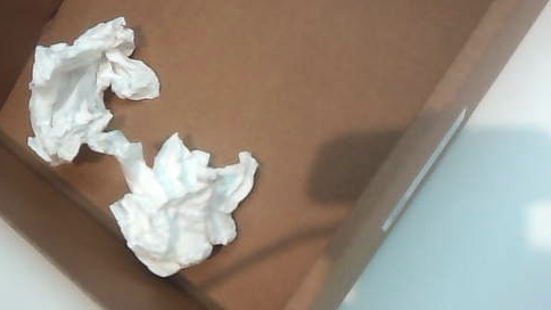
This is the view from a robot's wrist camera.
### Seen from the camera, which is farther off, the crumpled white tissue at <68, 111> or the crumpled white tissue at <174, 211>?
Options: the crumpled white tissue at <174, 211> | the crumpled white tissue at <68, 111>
the crumpled white tissue at <68, 111>

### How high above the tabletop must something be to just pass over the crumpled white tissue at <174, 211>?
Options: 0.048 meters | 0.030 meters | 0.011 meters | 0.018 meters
0.048 meters

